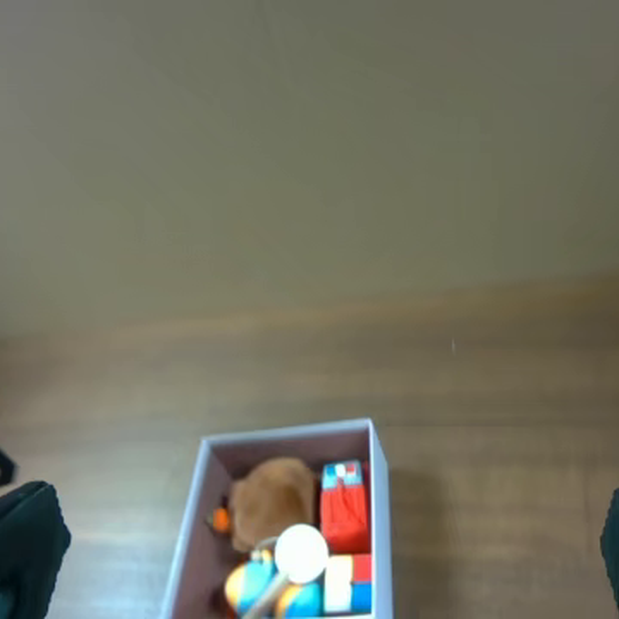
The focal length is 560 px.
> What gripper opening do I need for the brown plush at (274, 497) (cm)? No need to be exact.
Roughly 9 cm.
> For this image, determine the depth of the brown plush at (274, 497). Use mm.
Roughly 549 mm.
